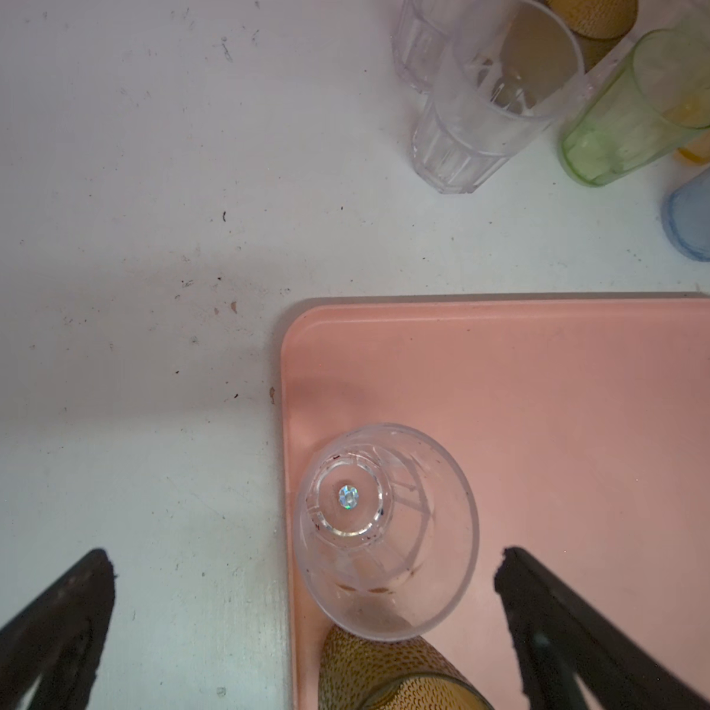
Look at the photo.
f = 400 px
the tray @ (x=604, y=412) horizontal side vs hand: Right
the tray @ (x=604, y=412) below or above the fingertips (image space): Above
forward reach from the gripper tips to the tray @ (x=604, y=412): 17.9 cm
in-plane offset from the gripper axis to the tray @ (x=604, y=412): 22.3 cm right; 8.3 cm down
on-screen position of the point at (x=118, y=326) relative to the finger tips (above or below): Above
